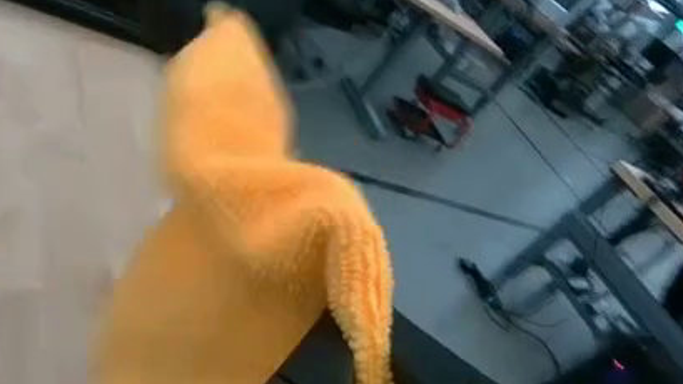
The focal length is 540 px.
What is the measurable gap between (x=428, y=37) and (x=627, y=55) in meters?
2.19

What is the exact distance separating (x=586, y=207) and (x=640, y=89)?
2.96 meters

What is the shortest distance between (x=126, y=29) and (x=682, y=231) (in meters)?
2.19

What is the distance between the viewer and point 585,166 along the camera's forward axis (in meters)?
5.03

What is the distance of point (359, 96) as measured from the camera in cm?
337.8

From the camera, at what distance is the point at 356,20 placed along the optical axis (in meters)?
3.24

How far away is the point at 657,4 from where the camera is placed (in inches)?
189.99

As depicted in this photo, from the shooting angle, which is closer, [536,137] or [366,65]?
[366,65]

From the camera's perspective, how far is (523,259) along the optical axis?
2.76 m

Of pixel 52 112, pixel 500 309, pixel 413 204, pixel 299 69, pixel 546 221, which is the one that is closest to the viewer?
pixel 52 112

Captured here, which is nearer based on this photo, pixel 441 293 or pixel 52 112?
pixel 52 112

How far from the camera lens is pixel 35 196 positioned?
401mm

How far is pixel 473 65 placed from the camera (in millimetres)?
3932

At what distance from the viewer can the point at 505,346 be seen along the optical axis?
95.75 inches

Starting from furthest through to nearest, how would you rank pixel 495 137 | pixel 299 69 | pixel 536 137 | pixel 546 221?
pixel 536 137 → pixel 495 137 → pixel 546 221 → pixel 299 69

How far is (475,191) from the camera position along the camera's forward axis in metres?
3.59

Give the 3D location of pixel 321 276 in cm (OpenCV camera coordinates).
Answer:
(-0.4, 1.7, 10.5)

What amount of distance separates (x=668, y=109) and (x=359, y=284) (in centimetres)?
557.9

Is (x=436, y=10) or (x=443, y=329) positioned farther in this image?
(x=436, y=10)

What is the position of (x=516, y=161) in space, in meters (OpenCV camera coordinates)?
(1.431, -0.244, 4.588)

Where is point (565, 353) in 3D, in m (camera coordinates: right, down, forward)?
(1.113, 0.807, 2.715)

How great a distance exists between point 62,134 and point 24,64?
96 millimetres

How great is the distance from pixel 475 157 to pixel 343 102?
1250 mm
